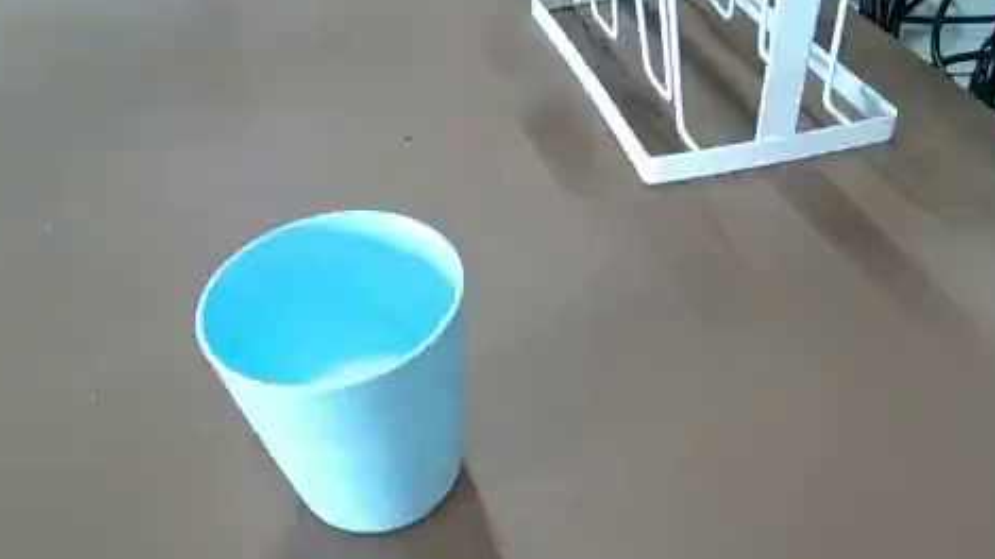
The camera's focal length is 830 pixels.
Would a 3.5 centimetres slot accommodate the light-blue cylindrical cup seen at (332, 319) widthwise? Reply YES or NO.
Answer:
NO
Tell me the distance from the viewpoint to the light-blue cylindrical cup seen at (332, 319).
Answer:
289 millimetres
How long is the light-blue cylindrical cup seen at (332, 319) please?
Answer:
99 millimetres
